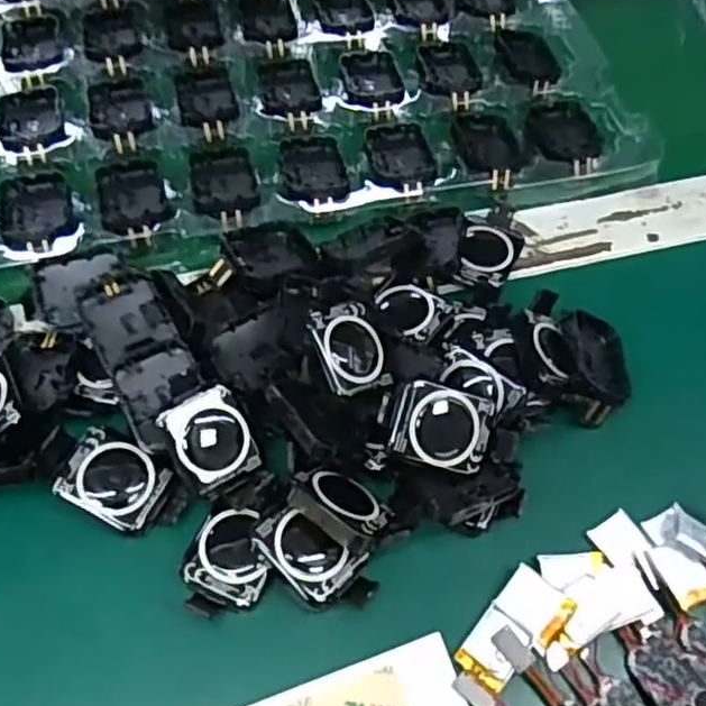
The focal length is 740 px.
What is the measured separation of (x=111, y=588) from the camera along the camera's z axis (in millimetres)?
276

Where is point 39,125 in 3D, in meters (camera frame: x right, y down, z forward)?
(-0.164, -0.119, 0.388)

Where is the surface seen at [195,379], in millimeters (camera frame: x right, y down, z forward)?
(-60, 10, 285)

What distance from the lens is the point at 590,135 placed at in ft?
1.33

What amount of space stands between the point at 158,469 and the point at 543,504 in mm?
154

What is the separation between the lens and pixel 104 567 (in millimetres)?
279

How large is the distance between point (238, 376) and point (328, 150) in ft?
0.49

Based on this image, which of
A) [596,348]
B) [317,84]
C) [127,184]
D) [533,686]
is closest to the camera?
[533,686]

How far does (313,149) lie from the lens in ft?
1.28

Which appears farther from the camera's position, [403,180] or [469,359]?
[403,180]

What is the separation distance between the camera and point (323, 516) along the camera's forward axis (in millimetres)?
269

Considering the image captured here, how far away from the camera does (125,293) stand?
31.5 cm

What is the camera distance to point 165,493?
289 millimetres

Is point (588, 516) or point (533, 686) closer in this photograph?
point (533, 686)

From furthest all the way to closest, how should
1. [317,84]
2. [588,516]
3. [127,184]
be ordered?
[317,84], [127,184], [588,516]

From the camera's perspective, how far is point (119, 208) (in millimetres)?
363

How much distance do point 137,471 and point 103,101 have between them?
221mm

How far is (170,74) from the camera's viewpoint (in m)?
0.42

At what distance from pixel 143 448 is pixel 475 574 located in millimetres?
138

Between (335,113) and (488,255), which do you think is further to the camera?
(335,113)

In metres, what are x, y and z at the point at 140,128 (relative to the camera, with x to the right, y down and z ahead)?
(-0.112, -0.119, 0.393)

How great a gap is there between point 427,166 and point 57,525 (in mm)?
246

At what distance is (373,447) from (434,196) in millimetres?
148
